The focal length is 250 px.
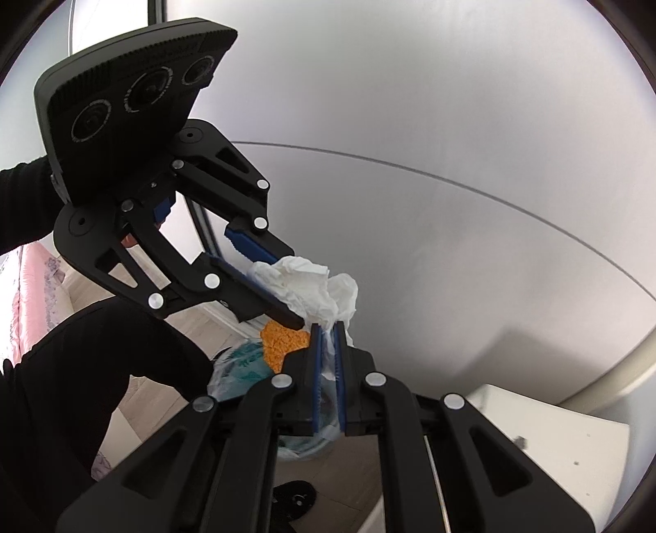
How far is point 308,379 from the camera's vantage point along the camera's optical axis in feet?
0.25

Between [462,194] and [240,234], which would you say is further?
[462,194]

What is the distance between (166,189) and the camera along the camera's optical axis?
0.11m

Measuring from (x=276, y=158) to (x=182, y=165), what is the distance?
19.4cm

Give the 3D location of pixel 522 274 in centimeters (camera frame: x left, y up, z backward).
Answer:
(-19.9, 0.1, -20.3)

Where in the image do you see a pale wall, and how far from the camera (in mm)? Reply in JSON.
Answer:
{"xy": [451, 122], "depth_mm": 159}

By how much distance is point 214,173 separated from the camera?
12.5 centimetres

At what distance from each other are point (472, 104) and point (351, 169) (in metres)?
0.14

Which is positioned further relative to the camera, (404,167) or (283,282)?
(404,167)

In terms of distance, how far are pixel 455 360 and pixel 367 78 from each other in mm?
391

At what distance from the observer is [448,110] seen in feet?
0.50

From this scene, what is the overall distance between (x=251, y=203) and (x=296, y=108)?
0.547 ft

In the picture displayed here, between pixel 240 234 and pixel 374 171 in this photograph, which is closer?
pixel 240 234

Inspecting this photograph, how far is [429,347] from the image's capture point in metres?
0.36

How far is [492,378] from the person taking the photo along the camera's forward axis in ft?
1.05

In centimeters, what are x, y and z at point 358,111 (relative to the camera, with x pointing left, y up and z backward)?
(-2.8, 15.2, -19.6)

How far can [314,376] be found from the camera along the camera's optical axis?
0.08 meters

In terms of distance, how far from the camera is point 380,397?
0.07m
